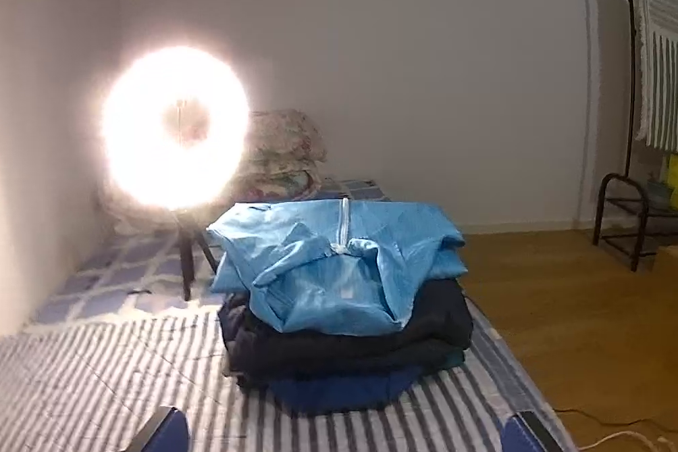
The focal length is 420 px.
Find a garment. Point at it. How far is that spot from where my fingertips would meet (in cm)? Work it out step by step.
Where the fingertips would meet: at (336, 402), depth ~ 12.9 cm
Garment: at (344, 266), depth ~ 41.2 cm
Forward = object depth - fingertip depth = 41.2 - 12.9 = 28.3 cm
Right of the fingertips ~ 1.0 cm
Down from the fingertips ~ -5.6 cm
Total distance = sqrt(forward**2 + right**2 + down**2) = sqrt(28.3**2 + 1.0**2 + (-5.6)**2) = 28.9 cm
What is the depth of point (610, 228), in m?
1.862
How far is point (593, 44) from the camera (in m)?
1.546
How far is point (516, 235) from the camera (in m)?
1.869
